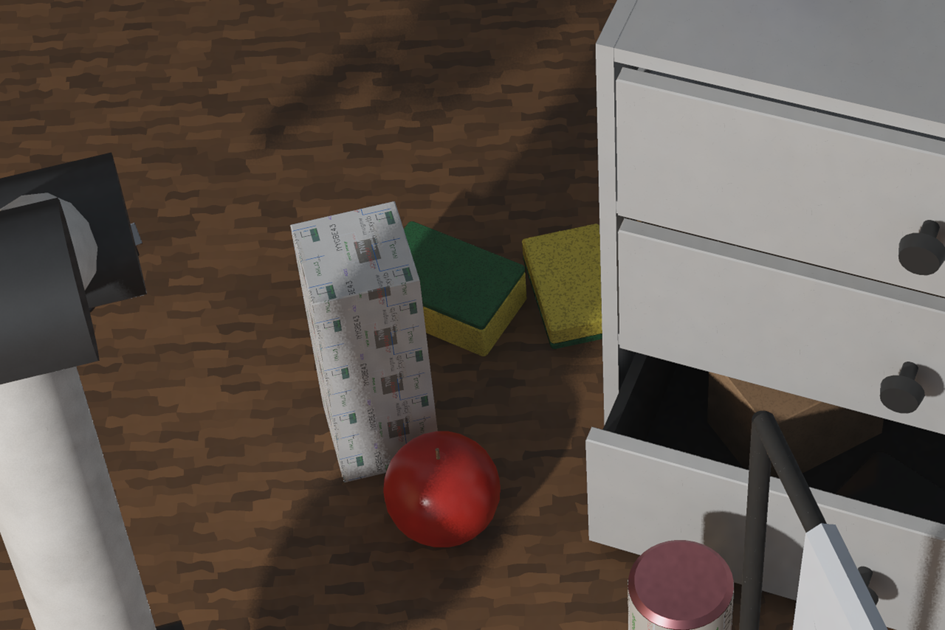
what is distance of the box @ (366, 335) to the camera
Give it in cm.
153 cm.
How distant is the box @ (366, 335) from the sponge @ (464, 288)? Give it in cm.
19 cm.
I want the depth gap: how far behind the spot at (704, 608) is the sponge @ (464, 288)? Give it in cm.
28 cm.
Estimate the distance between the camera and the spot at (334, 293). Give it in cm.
150 cm.
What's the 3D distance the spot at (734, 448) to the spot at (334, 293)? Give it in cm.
32 cm.
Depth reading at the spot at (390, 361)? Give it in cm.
156 cm.
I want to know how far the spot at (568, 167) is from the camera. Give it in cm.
183 cm.
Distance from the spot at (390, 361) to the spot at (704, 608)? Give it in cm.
28 cm.
